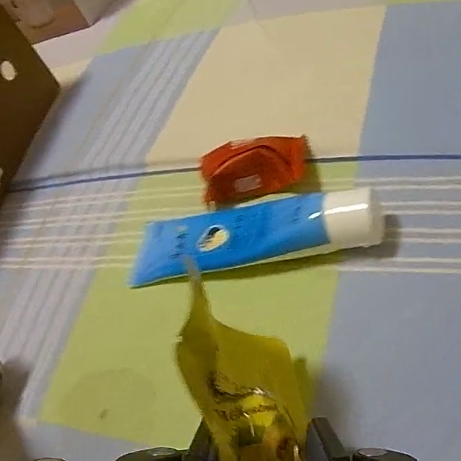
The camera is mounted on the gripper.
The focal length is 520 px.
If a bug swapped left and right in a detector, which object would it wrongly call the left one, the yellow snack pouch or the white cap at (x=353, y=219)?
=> the white cap
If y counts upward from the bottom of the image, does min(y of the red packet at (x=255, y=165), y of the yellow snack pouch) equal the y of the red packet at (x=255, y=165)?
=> no
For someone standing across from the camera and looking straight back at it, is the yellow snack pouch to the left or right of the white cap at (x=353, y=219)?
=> right
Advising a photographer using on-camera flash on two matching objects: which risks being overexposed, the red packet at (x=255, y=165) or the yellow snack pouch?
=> the yellow snack pouch
